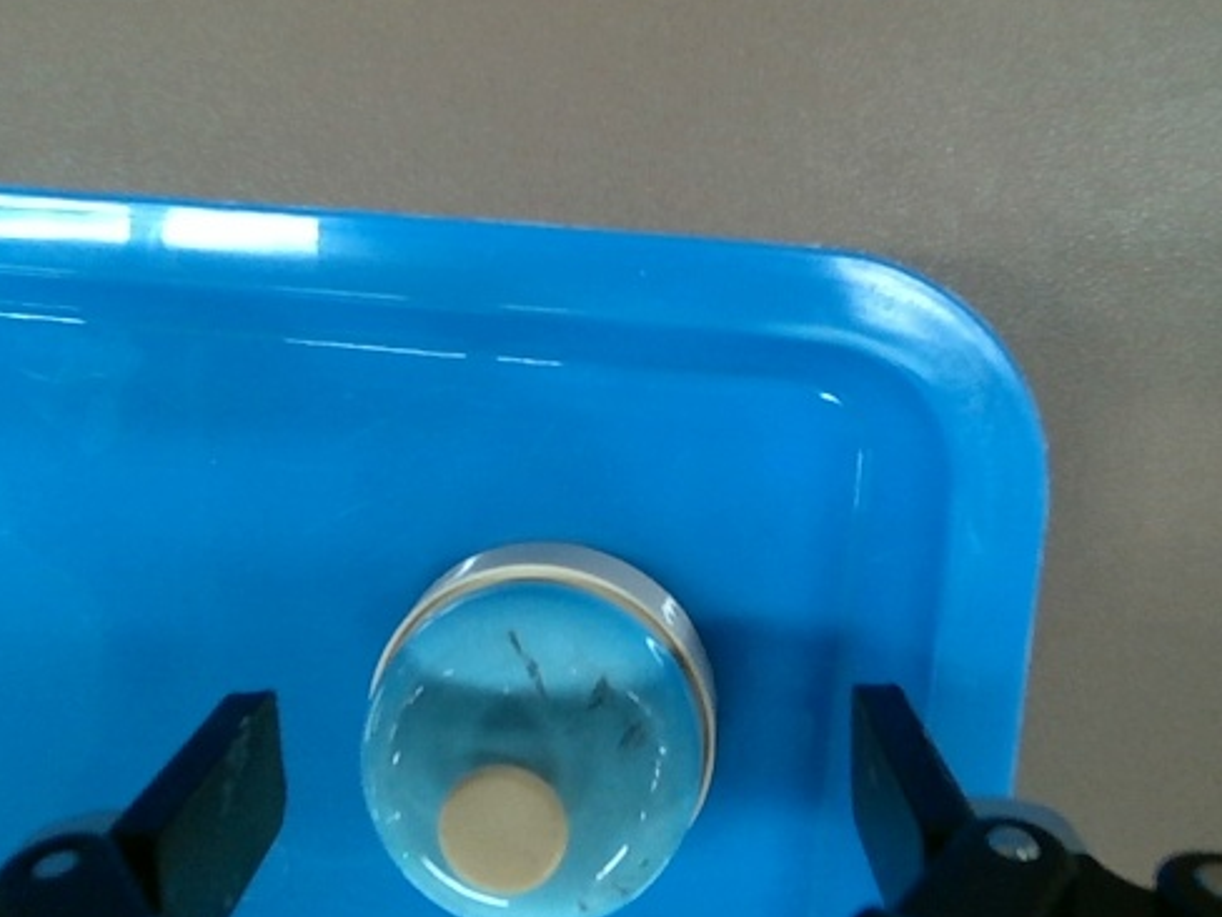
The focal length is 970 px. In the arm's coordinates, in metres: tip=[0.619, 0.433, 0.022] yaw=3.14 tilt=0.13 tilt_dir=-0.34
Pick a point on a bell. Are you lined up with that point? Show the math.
Bell: at (539, 735)
Spot straight below the gripper: (565, 705)
Error right in the image ≈ -0.001 m
Error up in the image ≈ 0.003 m
Image right, in the arm's axes = (cos(yaw), sin(yaw)) = (cos(3.14), sin(3.14)) = (-1.000, 0.002)
Image up, in the arm's axes = (-sin(yaw), cos(yaw)) = (-0.002, -1.000)
Move = error right × image right + error up × image up = -0.001 × (-1.000, 0.002) + 0.003 × (-0.002, -1.000) = (0.001, -0.003) m
Target = tip + move = (0.619, 0.433) + (0.001, -0.003) = (0.620, 0.430) m
Length of the move = √(0.001² + (-0.003)²) = 0.003 m
Lined up (within 0.02 m)? 0.003 < 0.02, so yes
